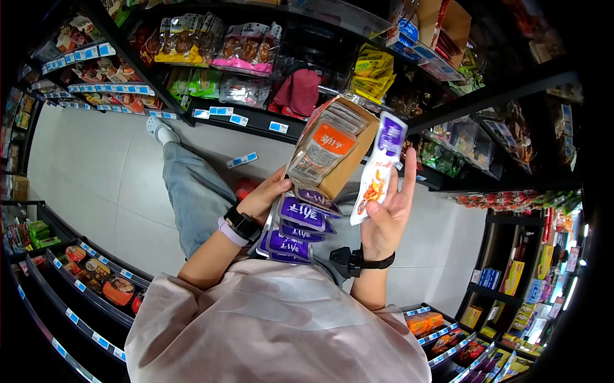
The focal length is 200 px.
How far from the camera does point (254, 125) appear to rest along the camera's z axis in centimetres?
84.5

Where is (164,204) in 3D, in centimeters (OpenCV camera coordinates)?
(-66.8, 12.1, 82.8)

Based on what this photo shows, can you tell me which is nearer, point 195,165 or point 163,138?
point 195,165

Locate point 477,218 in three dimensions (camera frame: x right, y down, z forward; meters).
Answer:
(2.063, 0.429, 1.488)

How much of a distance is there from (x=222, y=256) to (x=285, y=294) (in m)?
0.125

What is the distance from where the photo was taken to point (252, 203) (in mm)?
312

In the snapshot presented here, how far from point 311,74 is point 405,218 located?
16.12 inches

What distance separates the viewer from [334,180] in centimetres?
34.5

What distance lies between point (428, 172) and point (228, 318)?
1225 mm

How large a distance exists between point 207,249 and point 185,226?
178 millimetres

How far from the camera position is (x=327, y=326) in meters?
0.200

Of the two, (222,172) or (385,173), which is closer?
(385,173)

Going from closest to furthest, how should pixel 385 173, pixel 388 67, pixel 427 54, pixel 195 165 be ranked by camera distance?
pixel 385 173 → pixel 427 54 → pixel 388 67 → pixel 195 165

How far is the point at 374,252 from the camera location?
26.0 centimetres

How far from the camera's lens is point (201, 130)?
0.935m

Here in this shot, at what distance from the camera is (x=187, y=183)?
1.563 feet

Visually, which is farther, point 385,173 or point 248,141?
point 248,141

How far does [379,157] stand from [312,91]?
35.7cm

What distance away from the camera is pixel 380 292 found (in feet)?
0.974

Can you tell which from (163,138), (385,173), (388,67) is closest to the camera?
(385,173)

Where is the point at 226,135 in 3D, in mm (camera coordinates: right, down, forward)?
(-370, -239, 970)

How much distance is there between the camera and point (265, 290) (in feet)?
0.831

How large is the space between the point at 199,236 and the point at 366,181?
38.1 centimetres
